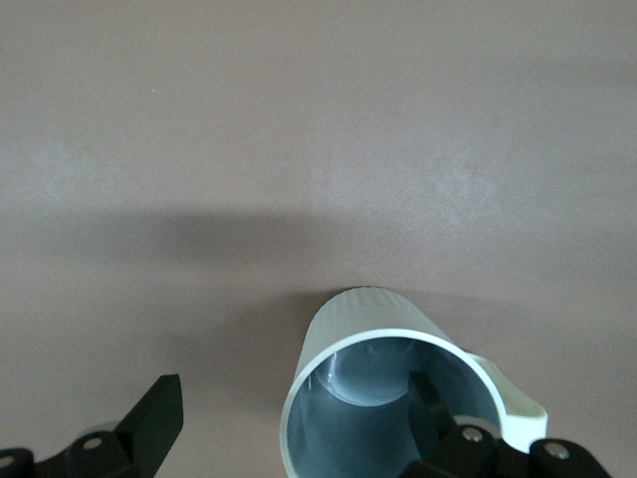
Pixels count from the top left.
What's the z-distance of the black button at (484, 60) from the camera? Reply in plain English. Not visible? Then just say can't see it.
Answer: can't see it
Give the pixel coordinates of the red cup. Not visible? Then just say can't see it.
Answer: can't see it
